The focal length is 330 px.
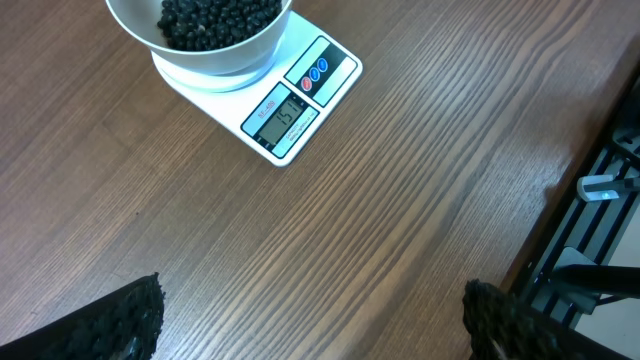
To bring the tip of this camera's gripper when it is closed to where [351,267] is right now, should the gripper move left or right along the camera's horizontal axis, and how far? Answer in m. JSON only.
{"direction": "right", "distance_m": 0.031}

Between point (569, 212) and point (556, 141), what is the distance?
84 mm

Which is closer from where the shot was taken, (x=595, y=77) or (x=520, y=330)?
(x=520, y=330)

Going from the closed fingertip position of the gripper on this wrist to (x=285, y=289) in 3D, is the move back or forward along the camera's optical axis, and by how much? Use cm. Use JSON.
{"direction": "forward", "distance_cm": 22.4}

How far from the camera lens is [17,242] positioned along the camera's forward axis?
319 mm

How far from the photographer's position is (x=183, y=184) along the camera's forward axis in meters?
0.337

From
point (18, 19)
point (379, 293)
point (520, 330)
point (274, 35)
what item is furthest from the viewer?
point (18, 19)

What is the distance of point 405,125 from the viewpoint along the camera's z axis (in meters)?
0.361

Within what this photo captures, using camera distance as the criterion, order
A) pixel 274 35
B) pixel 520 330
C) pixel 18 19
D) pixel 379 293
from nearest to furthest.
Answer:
pixel 520 330 → pixel 274 35 → pixel 379 293 → pixel 18 19

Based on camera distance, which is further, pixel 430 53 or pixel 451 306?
pixel 430 53

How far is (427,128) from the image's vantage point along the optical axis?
361mm

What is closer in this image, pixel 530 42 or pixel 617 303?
pixel 617 303

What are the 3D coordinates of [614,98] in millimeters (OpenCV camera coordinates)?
(346, -97, 379)

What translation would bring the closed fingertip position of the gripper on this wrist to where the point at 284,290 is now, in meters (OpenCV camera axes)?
(-0.035, 0.074, 0.223)

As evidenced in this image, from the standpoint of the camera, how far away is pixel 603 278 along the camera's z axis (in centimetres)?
27.4

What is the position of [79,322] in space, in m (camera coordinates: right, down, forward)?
(-0.049, 0.029, 0.065)

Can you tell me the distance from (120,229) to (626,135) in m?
0.538

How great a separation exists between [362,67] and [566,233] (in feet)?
0.901

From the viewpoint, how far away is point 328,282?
32.2cm

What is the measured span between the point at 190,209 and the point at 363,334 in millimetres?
212

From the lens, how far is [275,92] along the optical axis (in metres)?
0.340

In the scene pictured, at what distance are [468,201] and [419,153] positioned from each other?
7.3cm

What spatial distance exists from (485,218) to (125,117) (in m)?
0.402

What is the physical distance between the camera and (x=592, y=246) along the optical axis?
33.0 cm

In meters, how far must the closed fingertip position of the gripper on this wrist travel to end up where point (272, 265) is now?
0.238

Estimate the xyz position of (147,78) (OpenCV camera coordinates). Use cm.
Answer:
(-19.5, -11.5, 36.1)

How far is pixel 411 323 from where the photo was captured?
1.038 feet
